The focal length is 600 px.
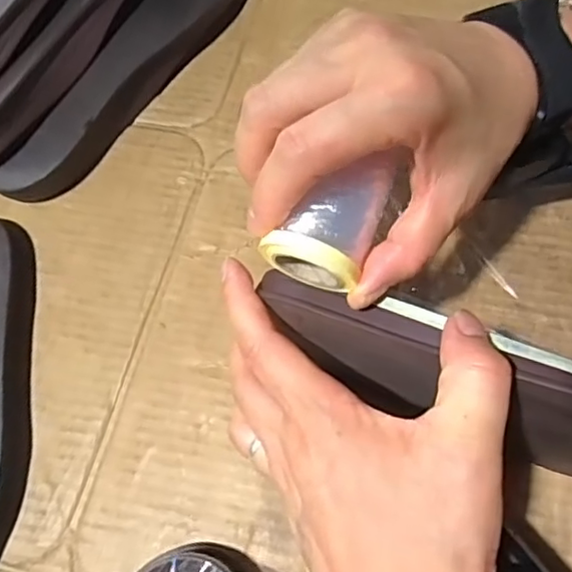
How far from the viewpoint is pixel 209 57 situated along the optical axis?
15.14 inches

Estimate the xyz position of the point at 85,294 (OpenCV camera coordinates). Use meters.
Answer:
(-0.106, 0.003, 0.341)

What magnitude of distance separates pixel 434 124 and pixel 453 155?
24 mm

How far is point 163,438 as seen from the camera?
1.003ft

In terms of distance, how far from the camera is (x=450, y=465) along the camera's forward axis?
0.20 meters

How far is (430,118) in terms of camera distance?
0.646ft

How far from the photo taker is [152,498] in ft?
0.97

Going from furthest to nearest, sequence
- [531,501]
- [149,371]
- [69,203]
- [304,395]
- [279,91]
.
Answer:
[69,203], [149,371], [531,501], [304,395], [279,91]

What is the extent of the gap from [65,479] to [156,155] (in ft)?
0.59

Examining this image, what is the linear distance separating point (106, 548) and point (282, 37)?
0.992 feet

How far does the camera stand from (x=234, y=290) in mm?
259

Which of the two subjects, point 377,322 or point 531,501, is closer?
point 377,322

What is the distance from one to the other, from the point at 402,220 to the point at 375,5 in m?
0.23

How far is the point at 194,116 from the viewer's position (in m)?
0.37

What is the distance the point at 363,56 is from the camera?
200mm

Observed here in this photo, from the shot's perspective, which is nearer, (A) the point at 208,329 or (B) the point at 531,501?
(B) the point at 531,501

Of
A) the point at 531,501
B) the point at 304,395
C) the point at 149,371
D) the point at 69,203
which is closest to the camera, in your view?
the point at 304,395

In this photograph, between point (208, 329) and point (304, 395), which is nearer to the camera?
point (304, 395)

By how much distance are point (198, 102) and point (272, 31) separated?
70 millimetres

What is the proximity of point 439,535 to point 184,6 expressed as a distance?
1.108ft

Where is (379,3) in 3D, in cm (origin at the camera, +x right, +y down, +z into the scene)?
(6.2, -19.1, 38.7)

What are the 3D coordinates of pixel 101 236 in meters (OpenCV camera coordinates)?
(-0.102, -0.029, 0.351)

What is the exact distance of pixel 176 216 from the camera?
0.35 m
